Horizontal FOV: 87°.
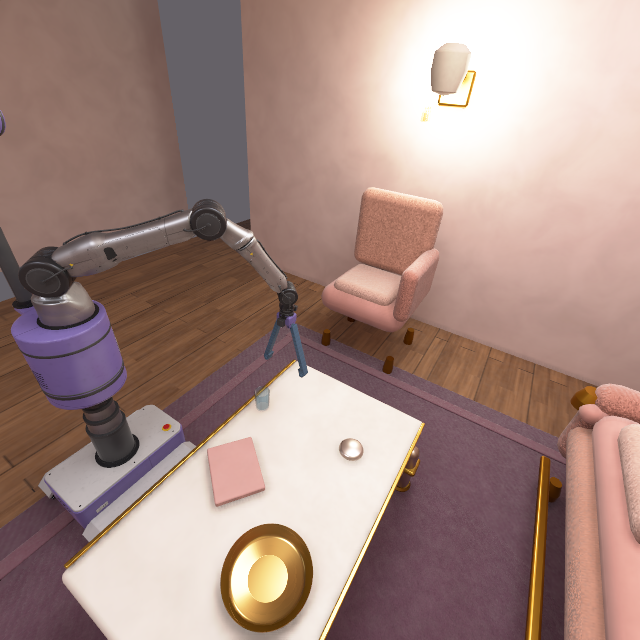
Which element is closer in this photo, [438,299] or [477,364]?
[477,364]

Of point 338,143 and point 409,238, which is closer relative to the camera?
point 409,238

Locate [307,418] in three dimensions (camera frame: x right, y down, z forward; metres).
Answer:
(-0.063, 0.498, 1.700)

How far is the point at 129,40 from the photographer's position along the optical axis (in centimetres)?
379.8

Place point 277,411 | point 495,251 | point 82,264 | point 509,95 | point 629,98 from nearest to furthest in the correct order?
point 82,264 → point 277,411 → point 629,98 → point 509,95 → point 495,251

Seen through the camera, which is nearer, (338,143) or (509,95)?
(509,95)

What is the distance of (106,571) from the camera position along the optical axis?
1.119 m

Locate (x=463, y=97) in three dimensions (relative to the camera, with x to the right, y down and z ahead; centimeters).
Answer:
(99.4, -154.1, 232.8)

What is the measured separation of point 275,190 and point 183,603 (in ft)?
11.137

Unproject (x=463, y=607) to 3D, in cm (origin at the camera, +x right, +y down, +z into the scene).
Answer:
(62.4, 125.1, 146.2)

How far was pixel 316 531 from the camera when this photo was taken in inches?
49.89

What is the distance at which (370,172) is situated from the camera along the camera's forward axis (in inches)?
116.21

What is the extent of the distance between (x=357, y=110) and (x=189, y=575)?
3162 millimetres

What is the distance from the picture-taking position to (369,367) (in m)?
2.693

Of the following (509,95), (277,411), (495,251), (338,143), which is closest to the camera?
(277,411)

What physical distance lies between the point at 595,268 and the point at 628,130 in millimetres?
866

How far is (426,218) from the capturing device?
2.391 m

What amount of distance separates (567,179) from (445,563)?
96.43 inches

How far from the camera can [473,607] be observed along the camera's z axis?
1.465 metres

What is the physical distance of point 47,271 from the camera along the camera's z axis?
1.101 meters

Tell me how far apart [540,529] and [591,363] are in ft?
5.704

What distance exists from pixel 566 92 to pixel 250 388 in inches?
110.30

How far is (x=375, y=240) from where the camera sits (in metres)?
2.679
